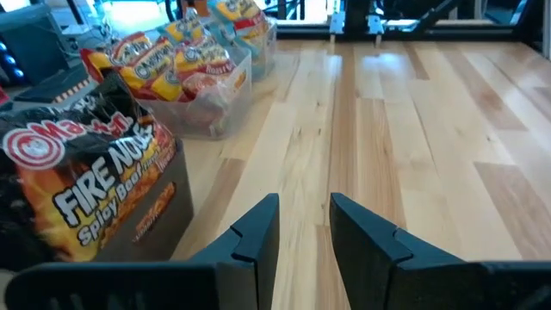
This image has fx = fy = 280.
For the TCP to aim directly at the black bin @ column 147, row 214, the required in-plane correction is eleven centimetres left and five centimetres down.
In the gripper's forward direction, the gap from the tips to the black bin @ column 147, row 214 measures eight centimetres.
